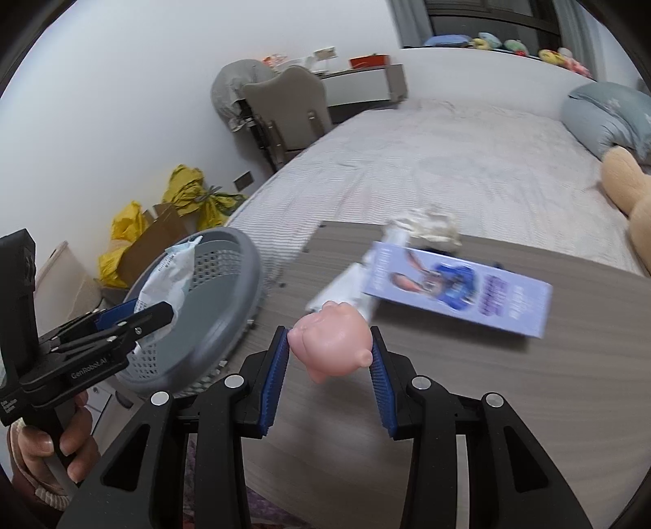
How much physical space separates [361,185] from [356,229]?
316 mm

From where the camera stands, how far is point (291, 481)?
0.461ft

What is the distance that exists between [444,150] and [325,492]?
0.831m

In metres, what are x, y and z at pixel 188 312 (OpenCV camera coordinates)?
(-0.261, 0.065, 0.421)

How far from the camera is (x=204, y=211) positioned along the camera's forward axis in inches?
49.91

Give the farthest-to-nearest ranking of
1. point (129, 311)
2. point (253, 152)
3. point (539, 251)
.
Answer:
point (253, 152) > point (539, 251) > point (129, 311)

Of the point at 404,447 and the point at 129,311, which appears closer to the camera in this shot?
the point at 404,447

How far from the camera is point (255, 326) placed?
25.3 centimetres

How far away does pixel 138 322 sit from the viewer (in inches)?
5.48

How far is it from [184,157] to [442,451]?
5.280ft

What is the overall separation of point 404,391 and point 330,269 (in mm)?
209

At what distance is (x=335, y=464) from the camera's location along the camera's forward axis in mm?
144

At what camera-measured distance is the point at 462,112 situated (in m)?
0.929

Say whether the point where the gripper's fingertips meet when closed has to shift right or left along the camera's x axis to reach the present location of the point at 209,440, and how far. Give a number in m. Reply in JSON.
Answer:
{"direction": "left", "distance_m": 0.032}

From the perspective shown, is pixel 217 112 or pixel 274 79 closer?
pixel 274 79

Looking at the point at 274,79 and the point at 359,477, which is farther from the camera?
the point at 274,79

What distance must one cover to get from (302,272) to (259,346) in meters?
0.099

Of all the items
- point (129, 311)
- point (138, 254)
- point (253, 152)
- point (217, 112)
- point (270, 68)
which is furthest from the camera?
point (253, 152)

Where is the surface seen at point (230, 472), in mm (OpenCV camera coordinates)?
(-22, 46, 42)

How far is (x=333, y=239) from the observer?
0.313 meters

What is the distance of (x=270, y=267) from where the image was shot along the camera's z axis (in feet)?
1.821

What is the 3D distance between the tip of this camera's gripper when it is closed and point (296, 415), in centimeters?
9.2

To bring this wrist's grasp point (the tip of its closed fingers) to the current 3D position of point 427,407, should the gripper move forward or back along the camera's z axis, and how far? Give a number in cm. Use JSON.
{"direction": "back", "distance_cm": 6.5}

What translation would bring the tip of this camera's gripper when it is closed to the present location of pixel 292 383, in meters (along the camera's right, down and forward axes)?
(-0.030, 0.053, 0.069)

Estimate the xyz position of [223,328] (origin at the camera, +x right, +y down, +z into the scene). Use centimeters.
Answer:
(-9.7, 4.8, 21.9)

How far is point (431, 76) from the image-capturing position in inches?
43.31

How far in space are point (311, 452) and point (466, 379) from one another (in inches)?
5.11
